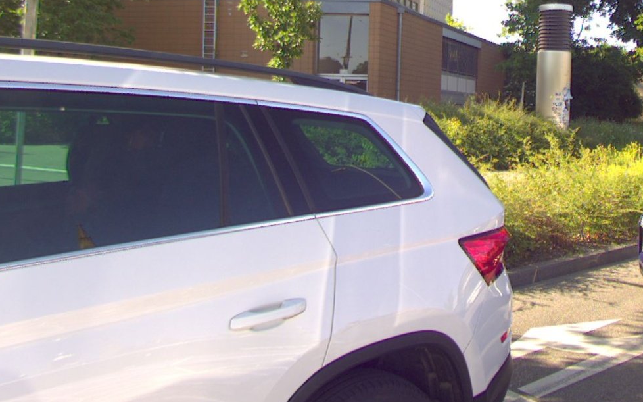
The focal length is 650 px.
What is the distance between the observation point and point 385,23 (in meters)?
22.5

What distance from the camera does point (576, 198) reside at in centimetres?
741

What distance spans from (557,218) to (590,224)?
0.61 metres

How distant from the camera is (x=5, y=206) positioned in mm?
2925

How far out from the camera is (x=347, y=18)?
24698 mm

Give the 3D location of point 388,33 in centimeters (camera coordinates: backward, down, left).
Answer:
(-2285, -577, -242)

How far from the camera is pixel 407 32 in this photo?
24.3m

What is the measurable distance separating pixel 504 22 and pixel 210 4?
1083cm

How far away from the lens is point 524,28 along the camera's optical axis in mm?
21177

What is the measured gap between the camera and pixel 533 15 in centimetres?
2030

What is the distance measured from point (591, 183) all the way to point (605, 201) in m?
0.36

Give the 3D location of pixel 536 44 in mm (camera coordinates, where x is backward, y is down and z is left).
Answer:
(-21449, -5173, -7429)

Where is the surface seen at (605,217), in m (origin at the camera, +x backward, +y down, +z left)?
(-7.28, 0.20, -3.30)

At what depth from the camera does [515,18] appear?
21316 mm

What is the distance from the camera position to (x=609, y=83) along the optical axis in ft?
126

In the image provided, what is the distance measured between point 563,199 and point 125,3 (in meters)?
22.5
